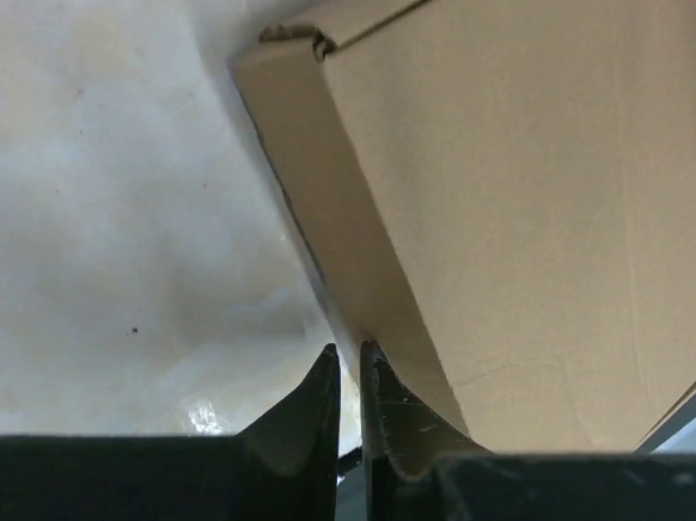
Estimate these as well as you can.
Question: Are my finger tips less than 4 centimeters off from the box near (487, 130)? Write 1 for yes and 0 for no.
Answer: 0

